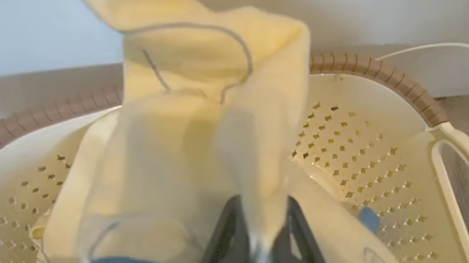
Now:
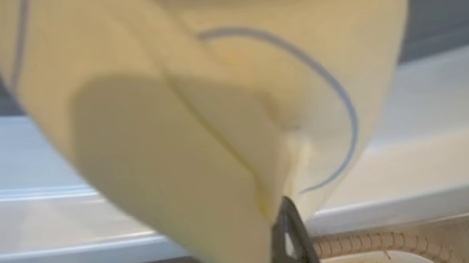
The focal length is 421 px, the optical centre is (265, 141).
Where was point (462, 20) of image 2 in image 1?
out of view
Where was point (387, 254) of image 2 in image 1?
[340, 83]
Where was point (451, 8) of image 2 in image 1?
out of view
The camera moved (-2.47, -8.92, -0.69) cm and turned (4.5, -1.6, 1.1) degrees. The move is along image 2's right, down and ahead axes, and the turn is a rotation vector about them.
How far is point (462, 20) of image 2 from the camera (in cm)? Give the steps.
Match in image 1: out of view, so can't triangulate
Estimated depth ≈ 9.2 cm
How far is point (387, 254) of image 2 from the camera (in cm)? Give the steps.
Match in image 1: (340, 83)
Lens distortion: small
With the camera's turn undone = (340, 83) rotated by (-4.5, 1.6, -1.1) degrees = (351, 115)
Disparity in y = 115 − 254 = -139 px
Pixels from centre = 115 − 141 = -26 px
Depth = (focal length × move down − pixels from centre × move ahead) / disparity = (421 × (-8.92) − (-26) × (-0.69)) / (-139) = (-3755.32 − 17.94) / (-139) = -3773.26 / (-139) = 27.1 cm
